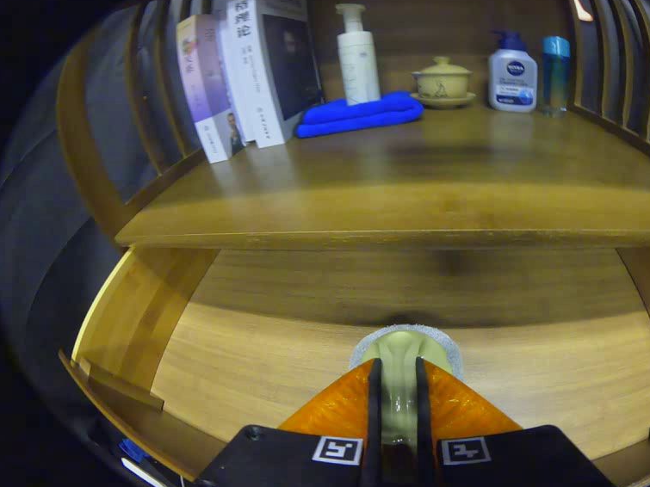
In camera coordinates, the drawer at (x=260, y=362) has a depth of 0.22 m.
The distance of the lidded cup at (x=442, y=83) from the drawer at (x=260, y=362) is about 0.39 m.
In camera coordinates, the surface at (x=257, y=183) has a depth of 0.22 m.
Along the camera's viewing axis, the surface at (x=511, y=144) is 0.18 m out.
Seen from the camera, the lotion bottle at (x=512, y=78) lies at a depth of 0.23 m.
The blue bottle at (x=556, y=75) is at a depth of 0.20 m.
Of the tabletop at (x=414, y=190) and the white pump bottle at (x=357, y=58), the one farther from the camera is the white pump bottle.
A string stretched from the lotion bottle at (x=512, y=78) to the surface at (x=382, y=236) would measure 0.31 m.
